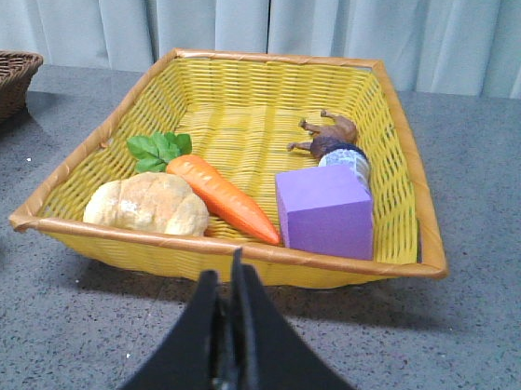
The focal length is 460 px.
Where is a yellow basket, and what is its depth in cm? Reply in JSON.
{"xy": [239, 104], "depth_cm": 63.3}
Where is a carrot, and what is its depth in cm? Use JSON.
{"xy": [161, 152], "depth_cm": 45.3}
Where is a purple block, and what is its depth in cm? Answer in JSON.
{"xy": [325, 207], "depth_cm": 32.4}
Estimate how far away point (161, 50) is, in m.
0.785
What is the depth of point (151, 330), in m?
0.321
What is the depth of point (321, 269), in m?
0.299
